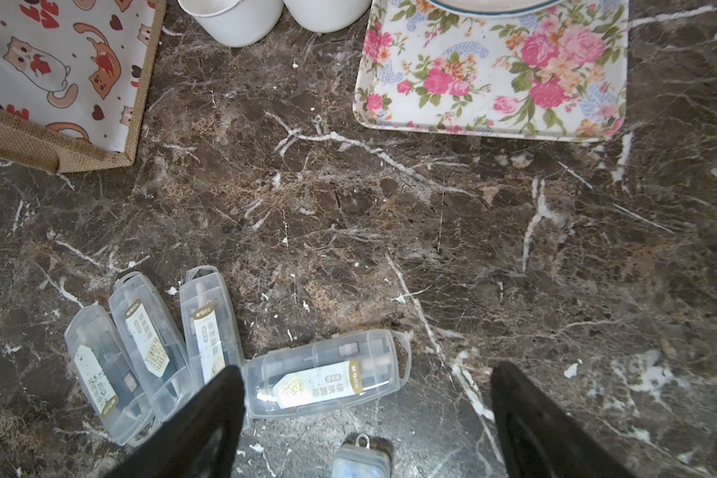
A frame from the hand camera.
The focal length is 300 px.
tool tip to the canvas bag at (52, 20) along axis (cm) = 26
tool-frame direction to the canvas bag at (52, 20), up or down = up
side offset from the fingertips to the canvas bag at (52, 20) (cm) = left 30
